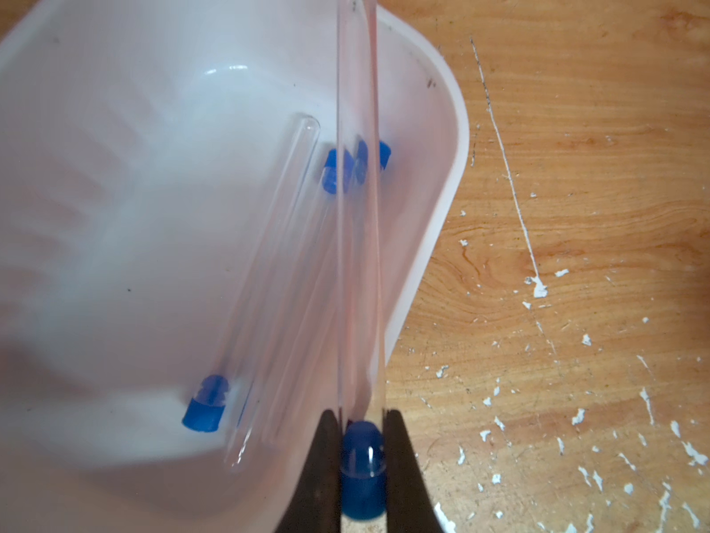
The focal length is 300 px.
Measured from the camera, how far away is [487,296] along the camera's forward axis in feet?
0.61

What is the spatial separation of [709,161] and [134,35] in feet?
1.30

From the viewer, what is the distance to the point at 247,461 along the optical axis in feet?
0.49

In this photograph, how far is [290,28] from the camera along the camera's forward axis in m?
0.15

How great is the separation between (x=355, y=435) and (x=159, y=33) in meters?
0.18

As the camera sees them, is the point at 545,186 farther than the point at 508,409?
Yes

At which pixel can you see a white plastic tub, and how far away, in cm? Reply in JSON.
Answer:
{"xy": [74, 207], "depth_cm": 14.6}

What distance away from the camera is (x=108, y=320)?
150 mm

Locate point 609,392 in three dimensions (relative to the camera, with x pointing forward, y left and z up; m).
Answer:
(0.187, -0.165, -0.076)

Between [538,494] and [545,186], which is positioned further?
[545,186]

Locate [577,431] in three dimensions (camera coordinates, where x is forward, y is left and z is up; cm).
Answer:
(18.1, -13.7, -9.5)

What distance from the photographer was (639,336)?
19.5 cm

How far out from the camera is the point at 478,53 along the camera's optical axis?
0.695ft

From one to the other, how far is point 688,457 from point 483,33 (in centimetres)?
30.6

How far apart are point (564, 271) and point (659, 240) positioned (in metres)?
0.09

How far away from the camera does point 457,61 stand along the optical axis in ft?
0.68

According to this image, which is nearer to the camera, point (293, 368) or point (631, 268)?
point (293, 368)

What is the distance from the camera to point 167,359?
0.494 ft
